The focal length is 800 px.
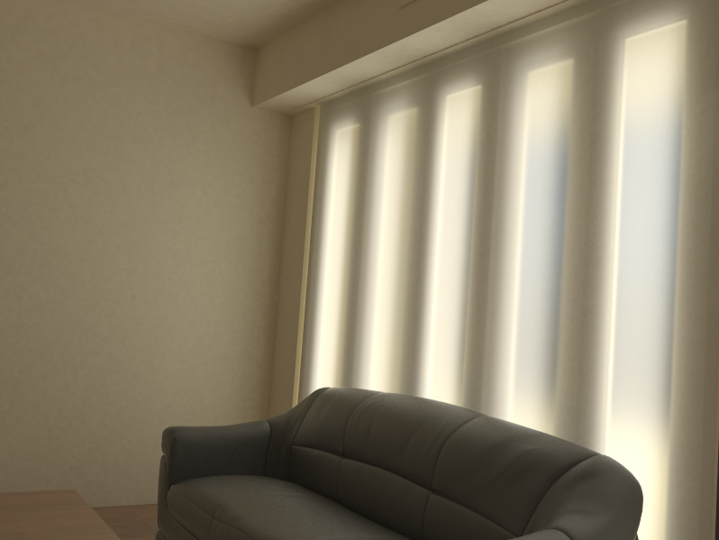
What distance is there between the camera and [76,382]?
15.6 ft

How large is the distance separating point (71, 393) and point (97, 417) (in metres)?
0.22

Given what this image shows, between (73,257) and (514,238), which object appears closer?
(514,238)

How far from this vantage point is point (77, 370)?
4.74 m

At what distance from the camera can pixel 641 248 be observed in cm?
288

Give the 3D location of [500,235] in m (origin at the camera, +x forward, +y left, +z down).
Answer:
(3.52, -0.62, -0.15)

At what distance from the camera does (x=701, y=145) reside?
270 cm

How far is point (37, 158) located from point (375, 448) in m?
2.69

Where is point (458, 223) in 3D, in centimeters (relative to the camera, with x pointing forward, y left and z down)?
(378, -46, -22)

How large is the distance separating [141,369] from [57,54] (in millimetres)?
1969

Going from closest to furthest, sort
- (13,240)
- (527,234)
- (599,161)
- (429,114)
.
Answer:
(599,161) < (527,234) < (429,114) < (13,240)

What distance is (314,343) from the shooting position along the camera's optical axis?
4878 mm

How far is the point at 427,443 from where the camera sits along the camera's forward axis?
318 centimetres

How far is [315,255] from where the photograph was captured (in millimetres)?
4972

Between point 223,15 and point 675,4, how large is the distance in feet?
9.16

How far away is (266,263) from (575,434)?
282cm

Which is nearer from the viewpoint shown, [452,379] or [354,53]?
[452,379]

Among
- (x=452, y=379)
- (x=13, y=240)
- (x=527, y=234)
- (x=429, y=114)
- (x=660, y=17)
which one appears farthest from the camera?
(x=13, y=240)

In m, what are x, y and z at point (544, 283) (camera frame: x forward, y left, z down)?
(3.27, -0.75, 0.05)

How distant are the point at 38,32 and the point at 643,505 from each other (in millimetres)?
4059

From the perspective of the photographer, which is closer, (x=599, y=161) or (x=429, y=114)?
(x=599, y=161)

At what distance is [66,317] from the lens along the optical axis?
185 inches

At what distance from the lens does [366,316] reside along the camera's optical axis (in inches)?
173
